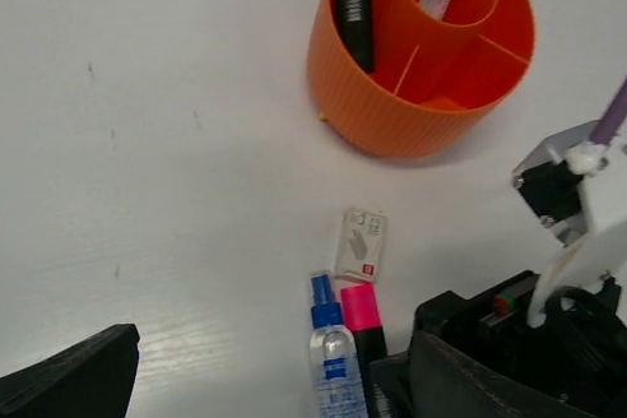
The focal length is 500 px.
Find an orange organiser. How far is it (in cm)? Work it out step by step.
Position in the image: (445, 72)
Edges: (307, 64), (528, 64)
Span in the image = 528 − 307 = 221 px
True span ≈ 15.1 cm
Depth = focal length × true span ÷ span in the image = 500 × 15.1 ÷ 221 = 34.2 cm
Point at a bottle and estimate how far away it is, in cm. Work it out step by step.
Position in the image: (334, 361)
Edges: (313, 369), (357, 362)
Span in the image = √((357 − 313)² + (369 − 362)²) = 45 px
True span ≈ 3.1 cm
Depth = focal length × true span ÷ span in the image = 500 × 3.1 ÷ 45 = 34.4 cm
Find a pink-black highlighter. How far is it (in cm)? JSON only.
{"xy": [360, 305], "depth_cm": 36.7}
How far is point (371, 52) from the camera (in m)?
0.340
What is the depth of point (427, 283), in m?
0.394
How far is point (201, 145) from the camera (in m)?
0.384
